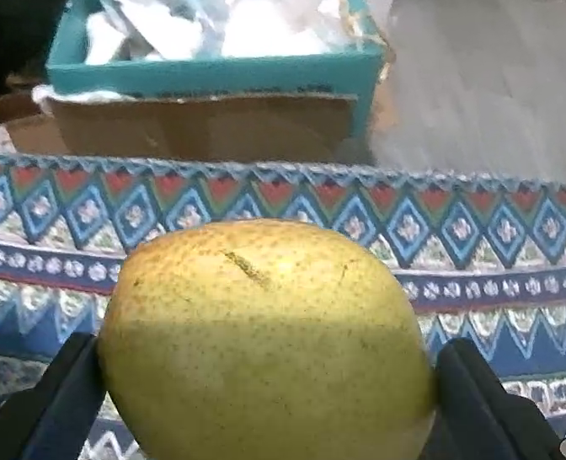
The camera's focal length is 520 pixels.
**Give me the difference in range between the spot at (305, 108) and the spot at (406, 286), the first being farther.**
about 0.22 metres

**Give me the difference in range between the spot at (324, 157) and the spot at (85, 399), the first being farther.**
about 0.52 metres

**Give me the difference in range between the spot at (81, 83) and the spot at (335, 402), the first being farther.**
about 0.39 metres

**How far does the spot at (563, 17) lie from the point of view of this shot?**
about 1.37 metres

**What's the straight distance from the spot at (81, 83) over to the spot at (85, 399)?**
about 0.46 metres

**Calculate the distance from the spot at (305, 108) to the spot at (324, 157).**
about 0.09 metres

